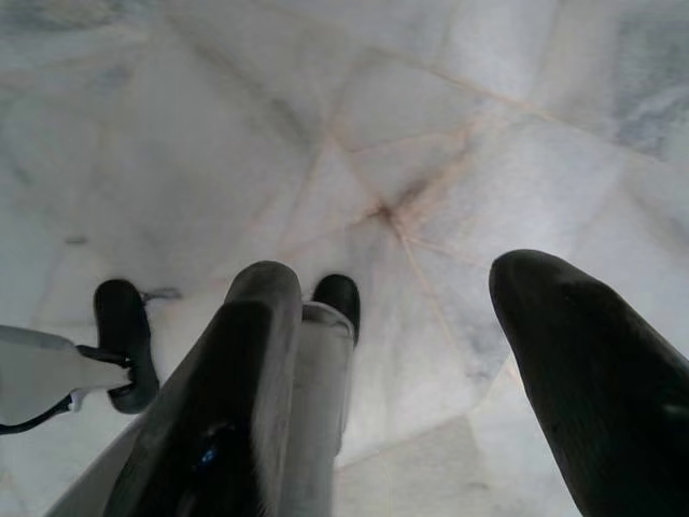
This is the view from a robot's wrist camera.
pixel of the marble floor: (431, 129)
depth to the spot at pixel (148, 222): 654 mm
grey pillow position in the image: Not in view
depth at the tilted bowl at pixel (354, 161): Not found
